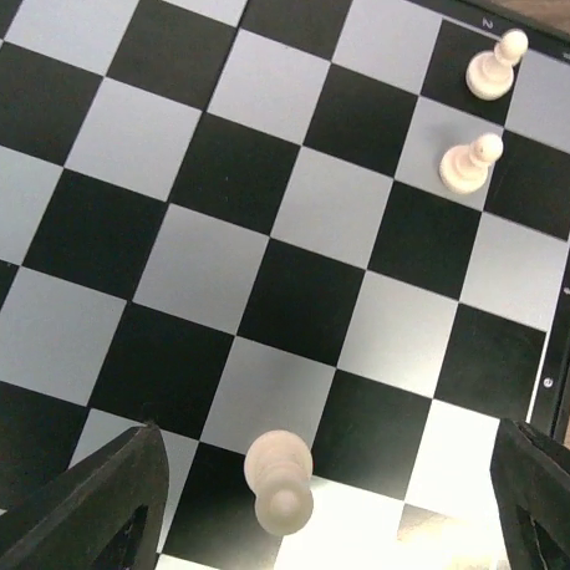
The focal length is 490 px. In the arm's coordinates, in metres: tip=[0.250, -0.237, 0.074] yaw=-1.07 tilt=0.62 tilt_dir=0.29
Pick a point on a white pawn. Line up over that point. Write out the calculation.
White pawn: pixel (489, 72)
Going straight down, the gripper lands at: (306, 421)
Error right in the image ~ 0.060 m
Error up in the image ~ 0.111 m
Image right, in the arm's axes = (cos(yaw), sin(yaw)) = (cos(-1.07), sin(-1.07)) = (0.480, -0.877)
Image up, in the arm's axes = (-sin(yaw), cos(yaw)) = (0.877, 0.480)
Move = error right * image right + error up * image up = 0.060 * (0.480, -0.877) + 0.111 * (0.877, 0.480) = (0.126, 0.001) m
New position = tip + move = (0.250, -0.237) + (0.126, 0.001) = (0.376, -0.236) m
Length of the move = sqrt(0.126**2 + 0.001**2) = 0.126 m
Lined up before the move (within 0.02 m)? 0.126 >= 0.02, so no
